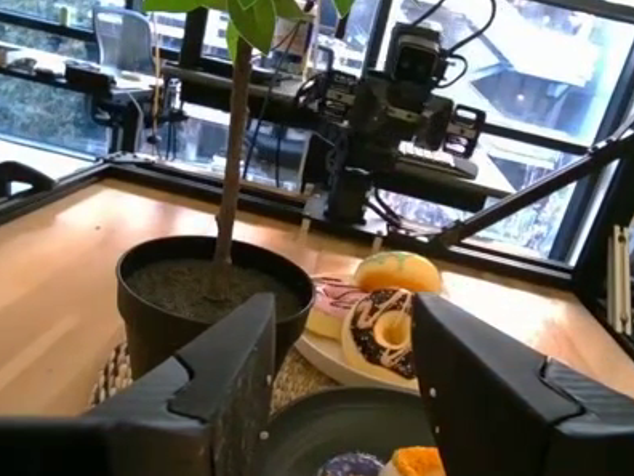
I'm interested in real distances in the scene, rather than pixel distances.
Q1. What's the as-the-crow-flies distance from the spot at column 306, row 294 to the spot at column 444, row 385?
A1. Approximately 0.266 m.

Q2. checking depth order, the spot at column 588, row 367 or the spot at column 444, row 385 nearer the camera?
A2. The spot at column 444, row 385.

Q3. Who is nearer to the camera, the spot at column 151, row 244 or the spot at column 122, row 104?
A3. The spot at column 151, row 244.

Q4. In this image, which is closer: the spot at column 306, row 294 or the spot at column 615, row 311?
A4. The spot at column 306, row 294.

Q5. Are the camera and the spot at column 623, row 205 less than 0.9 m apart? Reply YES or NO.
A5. YES.

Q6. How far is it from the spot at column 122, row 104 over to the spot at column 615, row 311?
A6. Approximately 2.161 m.

